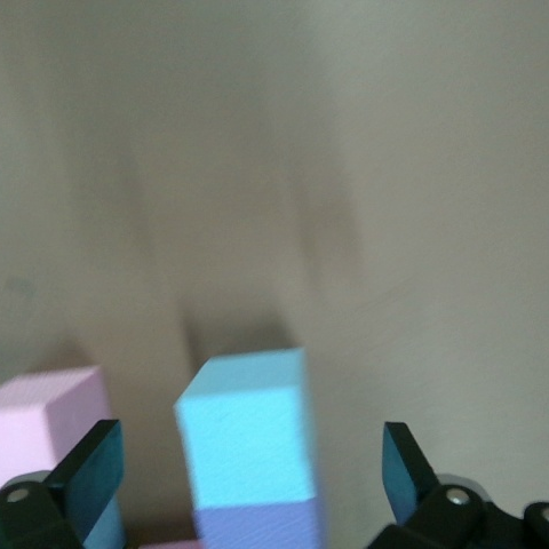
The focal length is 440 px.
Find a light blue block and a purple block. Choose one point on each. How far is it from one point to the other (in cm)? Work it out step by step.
Light blue block: pixel (245, 414), depth ≈ 20.4 cm
Purple block: pixel (283, 525), depth ≈ 21.7 cm
Difference in the image plane ≈ 6.1 cm
Depth difference = 21.7 − 20.4 = 1.3 cm
Total distance = √(difference in the image plane² + depth difference²) = √(6.1² + 1.3²) = 6.2 cm
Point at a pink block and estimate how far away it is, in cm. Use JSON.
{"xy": [18, 429], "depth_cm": 23.0}
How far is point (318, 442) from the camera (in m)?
0.277
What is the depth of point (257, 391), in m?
0.203
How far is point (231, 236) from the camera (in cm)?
26.4
